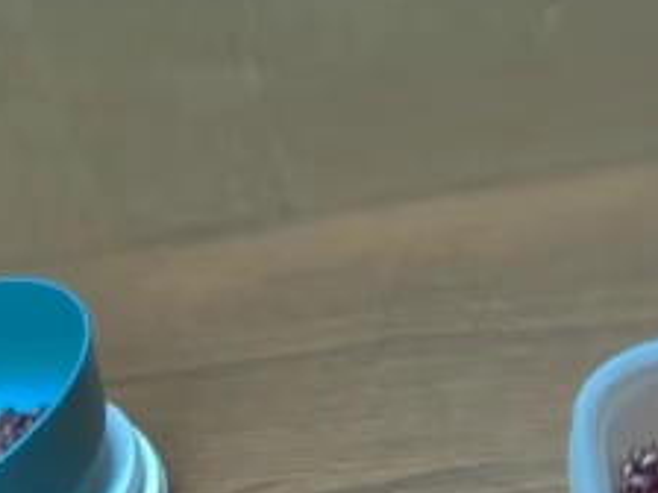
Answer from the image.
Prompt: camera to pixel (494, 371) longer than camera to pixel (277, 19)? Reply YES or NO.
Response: NO.

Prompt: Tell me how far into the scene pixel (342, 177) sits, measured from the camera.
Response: About 64.1 centimetres.

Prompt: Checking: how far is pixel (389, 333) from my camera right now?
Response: About 52.1 centimetres.

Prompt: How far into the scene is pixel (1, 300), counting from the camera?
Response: About 45.3 centimetres.

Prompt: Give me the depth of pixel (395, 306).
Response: About 54.0 centimetres.

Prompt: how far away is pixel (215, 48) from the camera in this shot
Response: About 60.4 centimetres.

